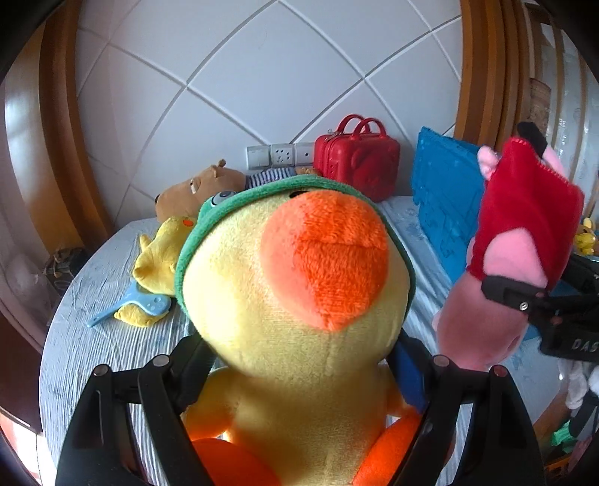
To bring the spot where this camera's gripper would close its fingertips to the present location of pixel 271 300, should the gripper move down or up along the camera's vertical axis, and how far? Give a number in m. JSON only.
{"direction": "up", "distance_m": 0.019}

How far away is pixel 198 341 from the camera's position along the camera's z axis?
0.272 ft

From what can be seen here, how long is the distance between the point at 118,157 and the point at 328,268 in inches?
36.51

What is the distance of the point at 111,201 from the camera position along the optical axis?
690 mm

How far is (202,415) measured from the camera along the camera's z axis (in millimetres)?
68

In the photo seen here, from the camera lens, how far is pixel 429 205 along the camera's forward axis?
20.54 inches

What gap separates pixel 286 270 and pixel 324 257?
12 mm

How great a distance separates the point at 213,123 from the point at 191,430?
0.793 metres

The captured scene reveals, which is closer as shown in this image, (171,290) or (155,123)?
(171,290)

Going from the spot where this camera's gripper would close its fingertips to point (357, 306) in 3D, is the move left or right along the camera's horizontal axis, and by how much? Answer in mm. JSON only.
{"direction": "right", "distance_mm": 18}

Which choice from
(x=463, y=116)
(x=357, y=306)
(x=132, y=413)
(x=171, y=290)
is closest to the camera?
(x=357, y=306)

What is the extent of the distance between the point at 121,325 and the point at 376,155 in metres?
0.806

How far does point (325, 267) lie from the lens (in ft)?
0.223

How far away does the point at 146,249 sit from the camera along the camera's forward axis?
402mm

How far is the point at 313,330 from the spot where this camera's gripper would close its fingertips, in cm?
5.9

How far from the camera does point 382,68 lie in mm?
585

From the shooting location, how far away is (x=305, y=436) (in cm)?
7.0

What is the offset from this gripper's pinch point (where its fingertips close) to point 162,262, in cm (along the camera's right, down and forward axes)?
(-26.2, -1.6, 25.6)

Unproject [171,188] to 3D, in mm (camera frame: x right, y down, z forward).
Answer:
(-371, -186, 577)

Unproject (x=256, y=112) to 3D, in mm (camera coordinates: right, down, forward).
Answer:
(-140, -459, 641)

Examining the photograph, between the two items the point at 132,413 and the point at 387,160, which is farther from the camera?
the point at 387,160

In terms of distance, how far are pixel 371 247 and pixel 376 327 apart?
30 millimetres

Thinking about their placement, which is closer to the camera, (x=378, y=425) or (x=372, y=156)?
(x=378, y=425)

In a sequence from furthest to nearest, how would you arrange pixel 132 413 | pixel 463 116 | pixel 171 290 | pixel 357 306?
pixel 463 116
pixel 171 290
pixel 132 413
pixel 357 306

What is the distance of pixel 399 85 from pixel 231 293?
93.3 cm

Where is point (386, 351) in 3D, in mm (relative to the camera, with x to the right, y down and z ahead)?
(36, 41, 84)

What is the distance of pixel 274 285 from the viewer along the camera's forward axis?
2.85 inches
